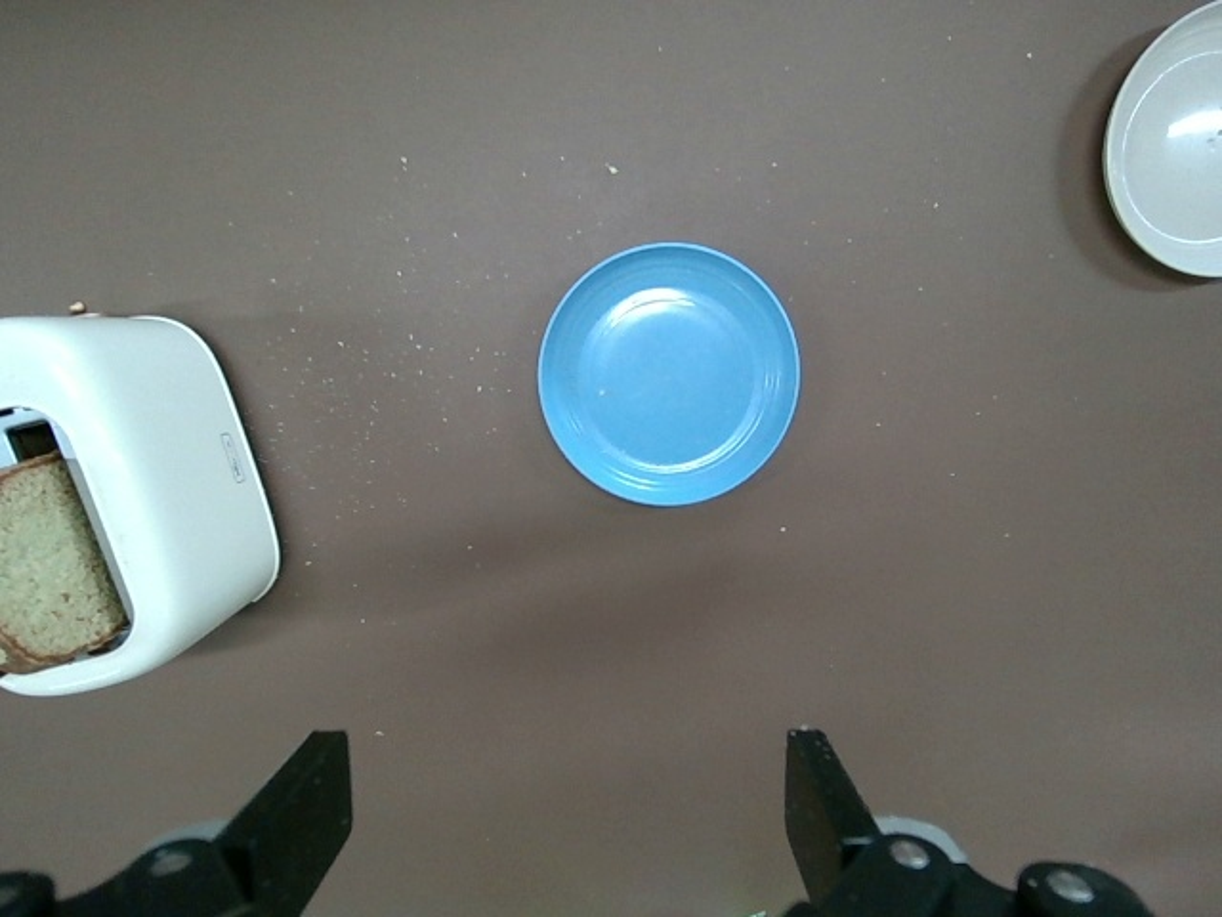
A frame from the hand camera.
> Grasp planning: width of the blue plate at (669, 362), in millimeters? Roughly is fine. Tell me briefly.
The blue plate at (669, 362) has a width of 198 millimeters.
